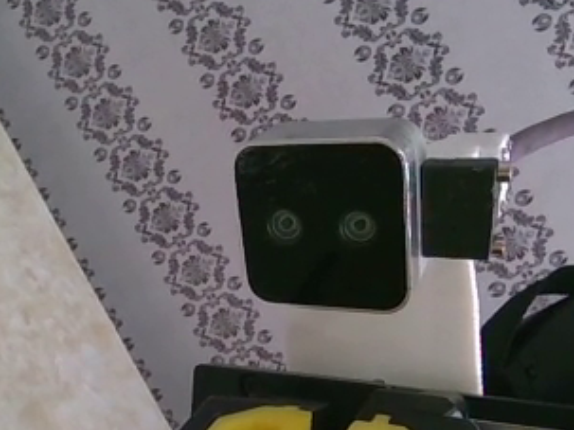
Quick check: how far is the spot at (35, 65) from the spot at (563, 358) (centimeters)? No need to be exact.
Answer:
66 centimeters
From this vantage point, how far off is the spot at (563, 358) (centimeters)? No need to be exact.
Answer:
24 centimeters
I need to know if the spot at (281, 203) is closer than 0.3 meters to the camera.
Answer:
Yes
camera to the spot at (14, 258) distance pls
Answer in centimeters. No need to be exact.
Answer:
60 centimeters
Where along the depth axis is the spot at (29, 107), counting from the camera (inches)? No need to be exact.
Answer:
30 inches
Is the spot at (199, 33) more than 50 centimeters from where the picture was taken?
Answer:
Yes
